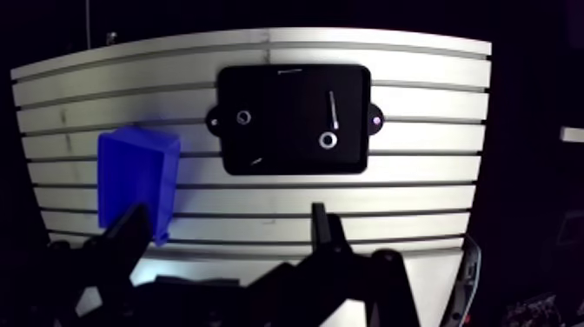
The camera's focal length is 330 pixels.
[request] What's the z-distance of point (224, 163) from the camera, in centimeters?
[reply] approx. 45.8cm
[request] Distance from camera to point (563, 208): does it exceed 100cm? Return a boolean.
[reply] true
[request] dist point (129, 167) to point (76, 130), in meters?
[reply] approx. 0.119m
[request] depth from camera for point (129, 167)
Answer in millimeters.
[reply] approx. 481mm
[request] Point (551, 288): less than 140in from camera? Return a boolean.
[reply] true
